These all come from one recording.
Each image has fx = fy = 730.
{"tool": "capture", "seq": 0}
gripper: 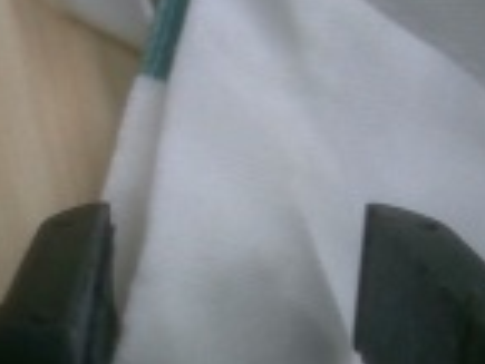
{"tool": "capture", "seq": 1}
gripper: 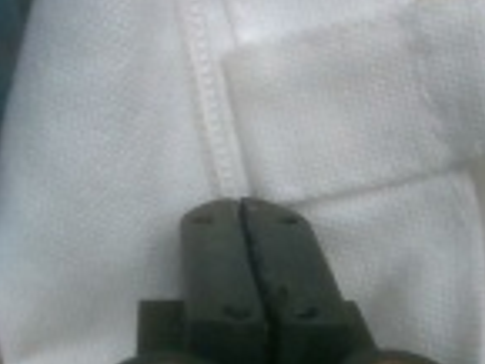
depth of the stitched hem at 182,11 12.7 cm
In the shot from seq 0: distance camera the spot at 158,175 11.5 cm
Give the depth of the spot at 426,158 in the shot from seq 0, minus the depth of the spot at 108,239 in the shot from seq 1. 2.4 cm
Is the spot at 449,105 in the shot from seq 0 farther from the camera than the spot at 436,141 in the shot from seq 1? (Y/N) Y
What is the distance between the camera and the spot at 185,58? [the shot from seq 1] 12.6 cm
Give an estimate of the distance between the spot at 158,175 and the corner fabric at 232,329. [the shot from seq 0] 2.9 cm
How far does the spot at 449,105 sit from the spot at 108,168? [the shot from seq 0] 6.6 cm
